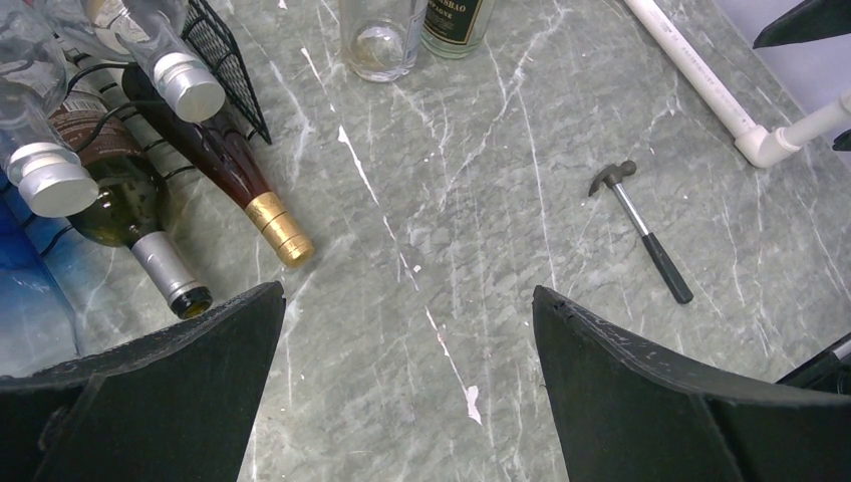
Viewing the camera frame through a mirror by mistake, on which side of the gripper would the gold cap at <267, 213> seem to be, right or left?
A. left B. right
B. right

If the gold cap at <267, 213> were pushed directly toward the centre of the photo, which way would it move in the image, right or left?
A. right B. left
A. right

